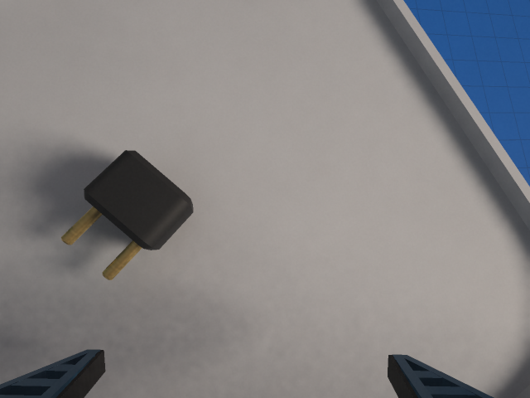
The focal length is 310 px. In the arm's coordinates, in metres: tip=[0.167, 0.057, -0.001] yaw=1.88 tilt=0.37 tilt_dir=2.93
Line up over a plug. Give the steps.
Plug: pixel (133, 206)
Spot straight below the gripper: (238, 343)
Gap right in the image ~ -0.039 m
Gap up in the image ~ 0.049 m
Image right, in the arm's axes = (cos(yaw), sin(yaw)) = (cos(1.88), sin(1.88)) = (-0.304, 0.953)
Image up, in the arm's axes = (-sin(yaw), cos(yaw)) = (-0.953, -0.304)
Move = gap right * image right + gap up * image up = -0.039 * (-0.304, 0.953) + 0.049 * (-0.953, -0.304) = (-0.035, -0.052) m
Goal = tip + move = (0.167, 0.057) + (-0.035, -0.052) = (0.132, 0.005) m
Distance to move = sqrt((-0.035)**2 + (-0.052)**2) = 0.063 m
Lined up before moving (within 0.02 m)? 0.063 >= 0.02, so no
